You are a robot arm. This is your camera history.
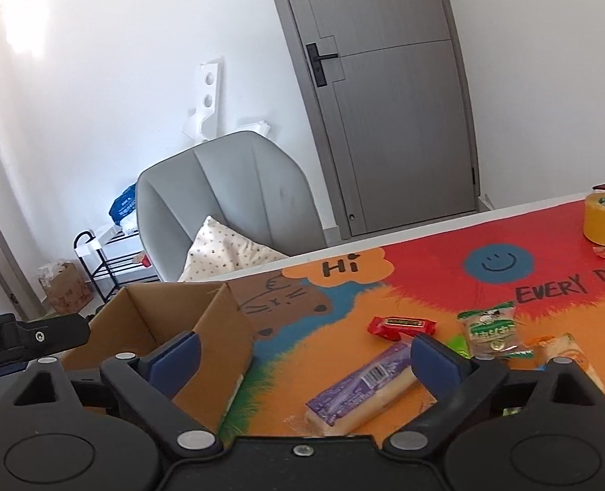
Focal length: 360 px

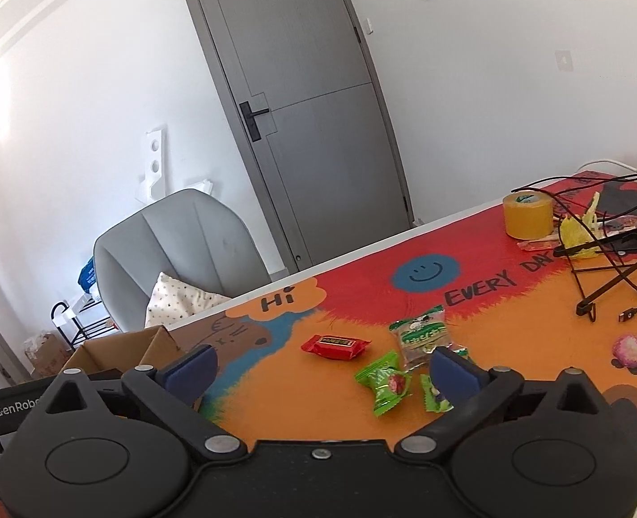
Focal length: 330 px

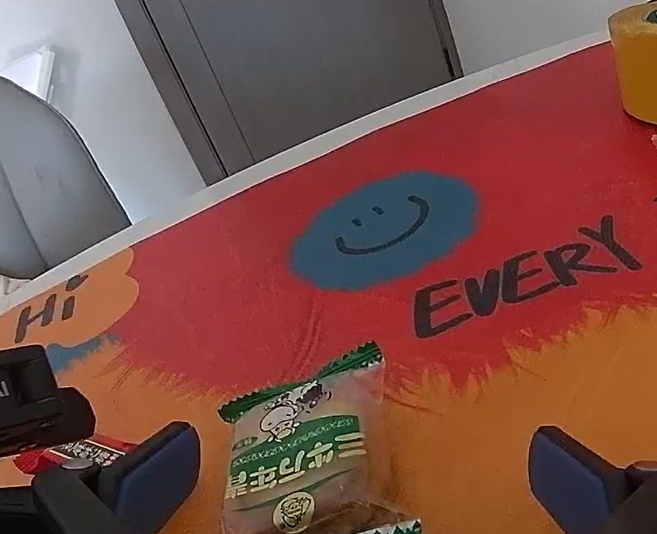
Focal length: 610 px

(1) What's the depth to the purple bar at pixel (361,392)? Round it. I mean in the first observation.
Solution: 27 cm
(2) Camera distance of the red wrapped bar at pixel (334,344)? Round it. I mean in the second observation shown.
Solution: 33 cm
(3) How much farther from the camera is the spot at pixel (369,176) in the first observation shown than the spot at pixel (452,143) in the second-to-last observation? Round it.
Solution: 65 cm
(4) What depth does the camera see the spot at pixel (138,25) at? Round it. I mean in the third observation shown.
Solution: 153 cm
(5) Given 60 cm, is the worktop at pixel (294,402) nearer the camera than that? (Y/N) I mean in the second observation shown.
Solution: Y
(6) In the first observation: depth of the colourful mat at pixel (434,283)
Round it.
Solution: 41 cm
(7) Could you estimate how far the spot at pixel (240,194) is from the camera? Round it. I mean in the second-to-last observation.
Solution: 179 cm
